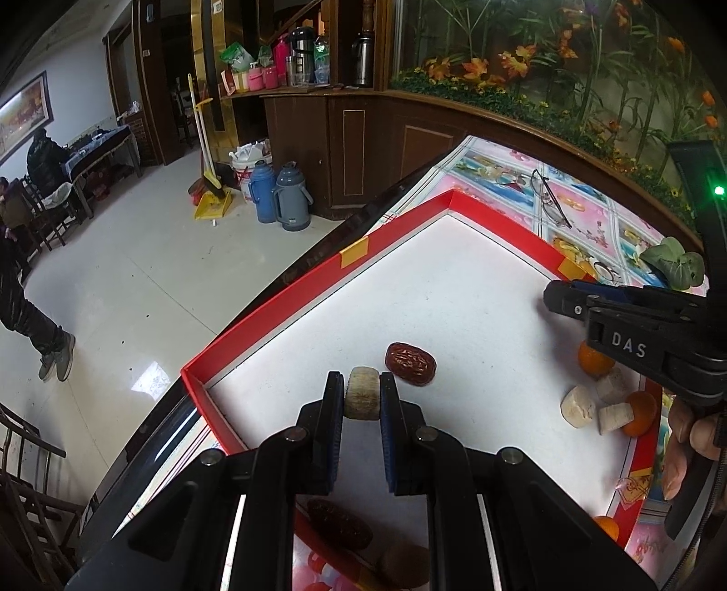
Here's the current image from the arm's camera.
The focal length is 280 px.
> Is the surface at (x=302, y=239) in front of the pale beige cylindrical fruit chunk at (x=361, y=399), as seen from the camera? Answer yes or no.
No
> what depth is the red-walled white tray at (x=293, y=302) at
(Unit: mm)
About 154 mm
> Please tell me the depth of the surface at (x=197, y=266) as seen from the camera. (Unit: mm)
About 1292 mm
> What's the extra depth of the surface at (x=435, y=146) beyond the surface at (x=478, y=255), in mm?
About 832 mm
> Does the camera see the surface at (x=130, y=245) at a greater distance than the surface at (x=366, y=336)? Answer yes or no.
Yes
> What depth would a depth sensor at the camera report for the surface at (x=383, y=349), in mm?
About 156 mm
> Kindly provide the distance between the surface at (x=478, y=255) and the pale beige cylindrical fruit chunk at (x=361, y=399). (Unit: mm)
About 163 mm
